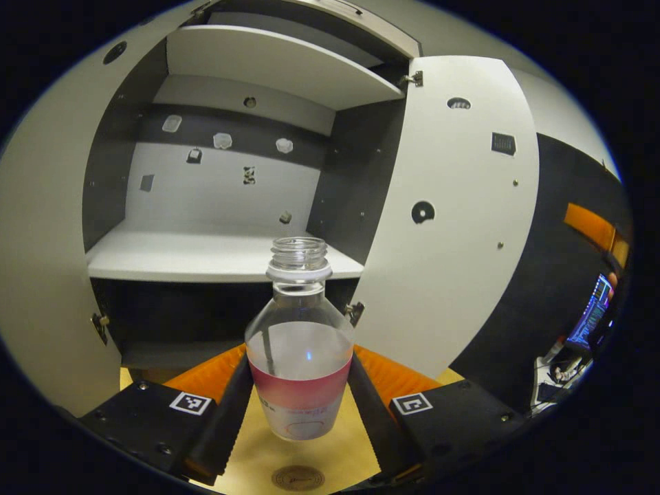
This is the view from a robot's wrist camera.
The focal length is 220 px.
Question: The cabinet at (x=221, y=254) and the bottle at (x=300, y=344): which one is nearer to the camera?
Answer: the bottle

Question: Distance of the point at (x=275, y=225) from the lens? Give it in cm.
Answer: approximately 58.2 centimetres

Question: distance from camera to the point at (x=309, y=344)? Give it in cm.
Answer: approximately 9.4 centimetres

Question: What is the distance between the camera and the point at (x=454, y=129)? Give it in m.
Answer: approximately 0.263 metres

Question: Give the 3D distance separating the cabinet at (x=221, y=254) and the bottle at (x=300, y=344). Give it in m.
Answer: approximately 0.258 metres

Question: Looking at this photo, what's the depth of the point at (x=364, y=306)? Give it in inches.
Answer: approximately 14.6 inches

